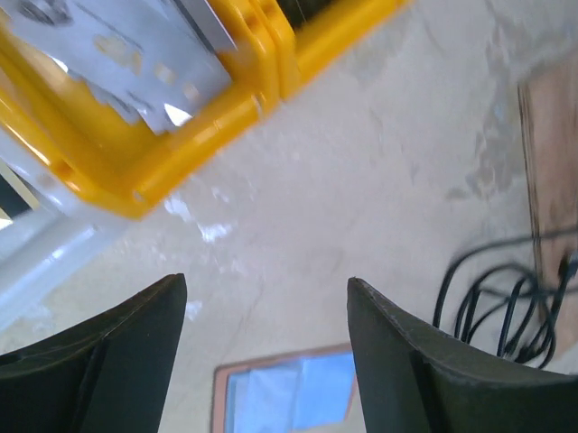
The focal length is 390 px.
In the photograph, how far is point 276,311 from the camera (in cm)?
35.3

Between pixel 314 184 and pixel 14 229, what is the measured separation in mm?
214

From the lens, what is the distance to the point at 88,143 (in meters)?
0.23

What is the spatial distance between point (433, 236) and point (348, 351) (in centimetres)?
15.0

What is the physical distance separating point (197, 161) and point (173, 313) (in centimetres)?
12.9

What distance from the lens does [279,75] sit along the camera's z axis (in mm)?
219

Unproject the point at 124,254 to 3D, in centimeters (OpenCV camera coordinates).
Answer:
(-12.0, 2.8, 28.0)

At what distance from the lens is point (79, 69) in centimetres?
21.8

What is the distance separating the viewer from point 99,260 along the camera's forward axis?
0.899ft

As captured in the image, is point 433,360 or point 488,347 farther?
point 488,347

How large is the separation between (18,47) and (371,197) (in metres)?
0.27

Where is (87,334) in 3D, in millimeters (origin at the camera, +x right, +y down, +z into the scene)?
(-45, 26, 85)

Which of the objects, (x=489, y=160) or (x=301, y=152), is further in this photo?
(x=489, y=160)

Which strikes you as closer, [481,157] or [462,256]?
[481,157]

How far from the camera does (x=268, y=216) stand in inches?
12.46

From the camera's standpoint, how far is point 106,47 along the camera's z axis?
21.8 cm

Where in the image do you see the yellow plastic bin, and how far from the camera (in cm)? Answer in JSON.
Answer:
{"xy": [222, 107], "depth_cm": 23.9}

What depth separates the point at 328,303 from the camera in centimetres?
37.5
